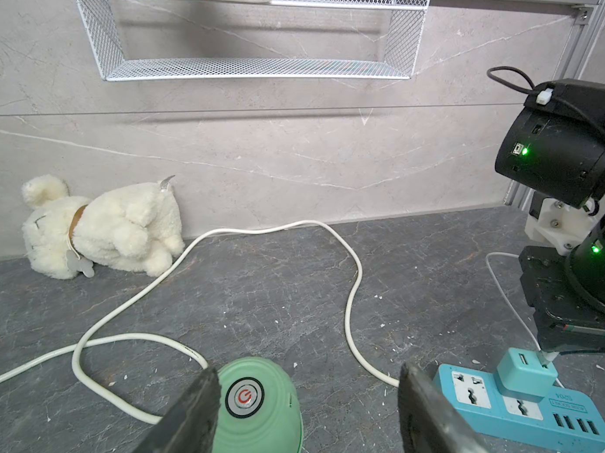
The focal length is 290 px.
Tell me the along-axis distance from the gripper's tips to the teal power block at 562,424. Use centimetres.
11.6 centimetres
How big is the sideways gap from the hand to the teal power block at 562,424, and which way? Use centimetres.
right by 25.8 centimetres
